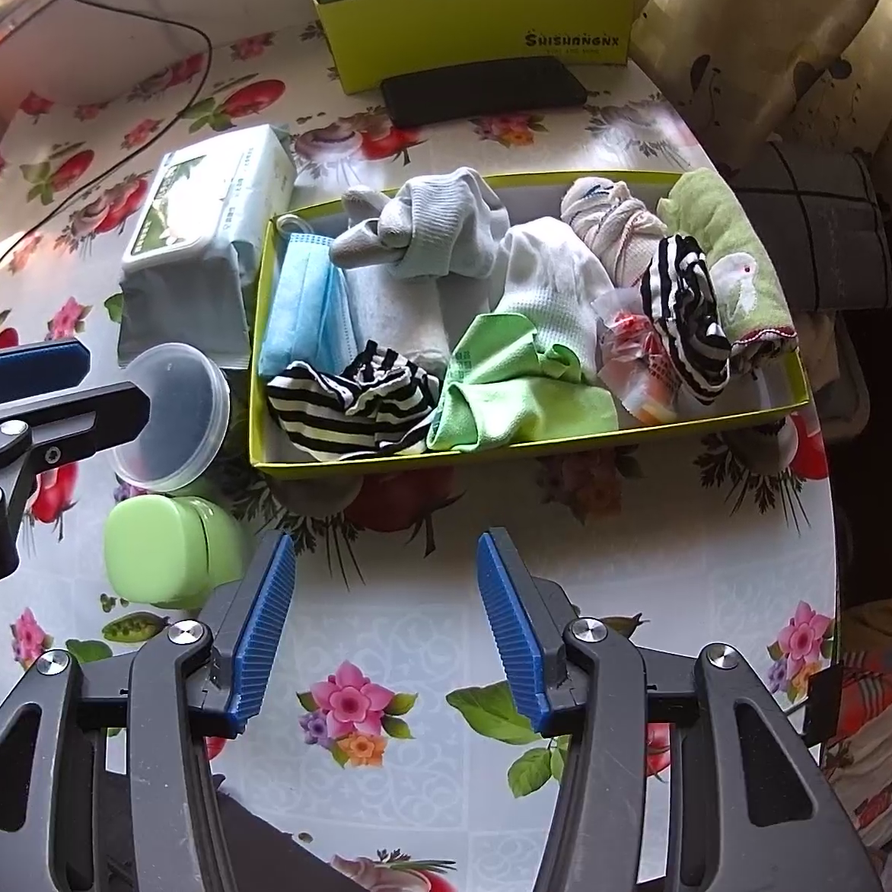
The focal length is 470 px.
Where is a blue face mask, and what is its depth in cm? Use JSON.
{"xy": [309, 326], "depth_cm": 22.6}
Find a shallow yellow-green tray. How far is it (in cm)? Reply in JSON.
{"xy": [702, 426], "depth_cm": 17.8}
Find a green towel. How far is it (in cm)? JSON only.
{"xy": [508, 392], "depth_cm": 19.4}
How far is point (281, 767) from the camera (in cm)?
19.2
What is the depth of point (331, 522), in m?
0.23
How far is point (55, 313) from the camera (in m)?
0.33
